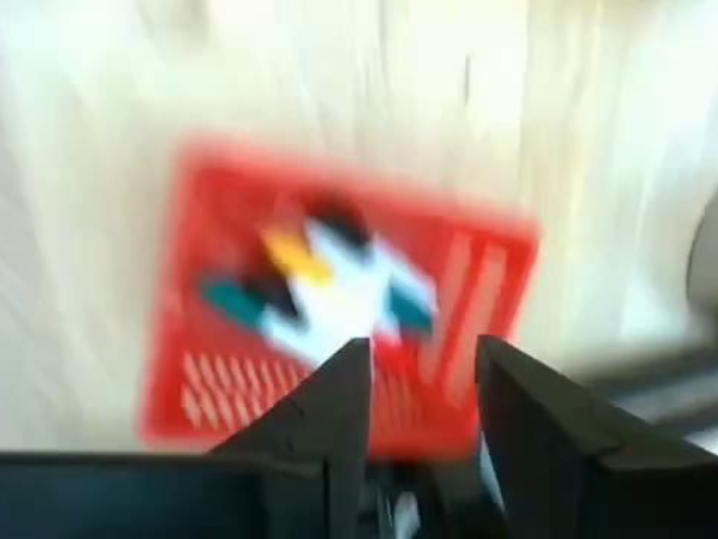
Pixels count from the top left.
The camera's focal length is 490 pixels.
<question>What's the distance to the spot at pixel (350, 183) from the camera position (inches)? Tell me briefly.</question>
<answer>Depth: 9 in.</answer>
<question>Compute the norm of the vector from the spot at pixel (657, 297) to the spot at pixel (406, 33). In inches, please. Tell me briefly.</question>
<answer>I'd say 10 in.</answer>
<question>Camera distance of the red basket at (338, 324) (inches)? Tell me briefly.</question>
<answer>10 in or so.</answer>
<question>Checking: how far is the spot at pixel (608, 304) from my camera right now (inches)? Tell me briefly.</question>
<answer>I'd estimate 12 in.</answer>
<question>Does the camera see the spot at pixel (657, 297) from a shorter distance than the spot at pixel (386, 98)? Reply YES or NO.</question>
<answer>NO</answer>
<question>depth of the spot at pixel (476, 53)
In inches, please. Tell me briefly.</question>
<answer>Looks like 9 in.</answer>
